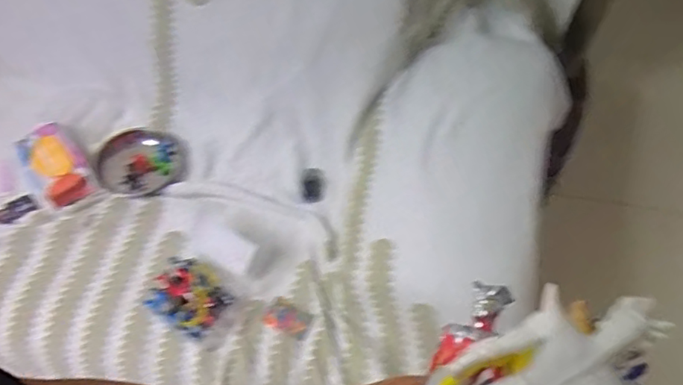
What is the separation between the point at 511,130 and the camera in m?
1.03

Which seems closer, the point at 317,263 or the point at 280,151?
the point at 317,263

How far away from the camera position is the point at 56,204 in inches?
48.02

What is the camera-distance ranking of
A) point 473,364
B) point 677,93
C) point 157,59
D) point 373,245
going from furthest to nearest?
1. point 677,93
2. point 157,59
3. point 373,245
4. point 473,364

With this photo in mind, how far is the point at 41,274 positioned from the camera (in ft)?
3.76

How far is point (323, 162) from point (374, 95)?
0.586ft

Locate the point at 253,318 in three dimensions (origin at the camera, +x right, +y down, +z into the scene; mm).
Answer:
(-167, 239, 1102)

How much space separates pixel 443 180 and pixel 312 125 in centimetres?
34.5

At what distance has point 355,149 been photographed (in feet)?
3.90

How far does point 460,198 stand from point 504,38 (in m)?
0.43

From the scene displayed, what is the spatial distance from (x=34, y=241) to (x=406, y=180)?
760 mm

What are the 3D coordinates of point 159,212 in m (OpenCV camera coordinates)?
(-0.379, 0.041, 1.203)

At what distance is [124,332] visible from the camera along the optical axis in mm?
1096

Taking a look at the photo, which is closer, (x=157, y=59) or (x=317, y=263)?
(x=317, y=263)

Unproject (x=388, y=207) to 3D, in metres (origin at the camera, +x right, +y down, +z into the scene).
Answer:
(0.087, 0.027, 1.066)

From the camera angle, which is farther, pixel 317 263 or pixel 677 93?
pixel 677 93

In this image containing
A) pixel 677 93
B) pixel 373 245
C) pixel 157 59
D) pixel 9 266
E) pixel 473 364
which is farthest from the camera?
pixel 677 93

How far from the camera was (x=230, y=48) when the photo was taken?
1.23 meters

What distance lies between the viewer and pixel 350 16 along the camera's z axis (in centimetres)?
115.9

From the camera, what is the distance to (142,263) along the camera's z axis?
1.16 meters

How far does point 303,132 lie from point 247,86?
0.15 metres

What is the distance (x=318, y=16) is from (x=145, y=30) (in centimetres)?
38.6

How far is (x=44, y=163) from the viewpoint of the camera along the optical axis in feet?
4.07
